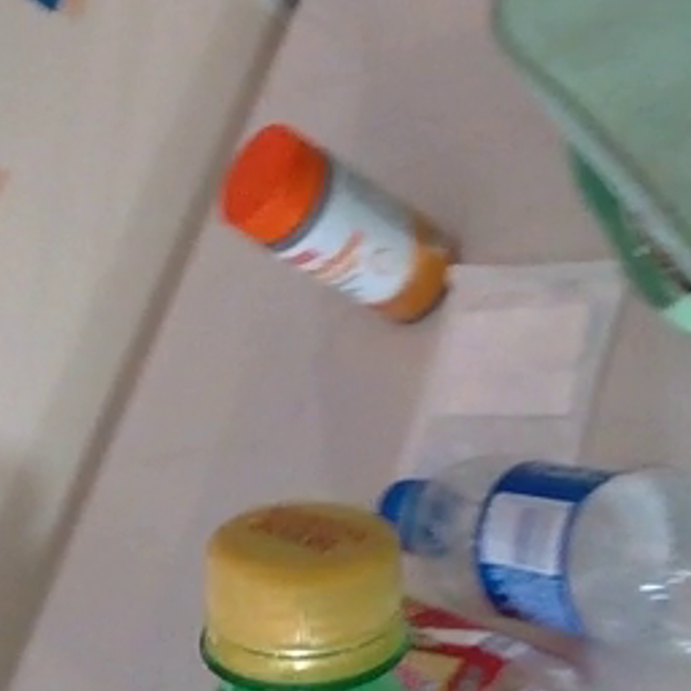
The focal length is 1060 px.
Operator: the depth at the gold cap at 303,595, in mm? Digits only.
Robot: 148
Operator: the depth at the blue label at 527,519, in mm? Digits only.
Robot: 350
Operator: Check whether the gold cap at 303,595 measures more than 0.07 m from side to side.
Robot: No.
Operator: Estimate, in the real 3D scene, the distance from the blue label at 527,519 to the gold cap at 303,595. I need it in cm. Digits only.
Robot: 21.0
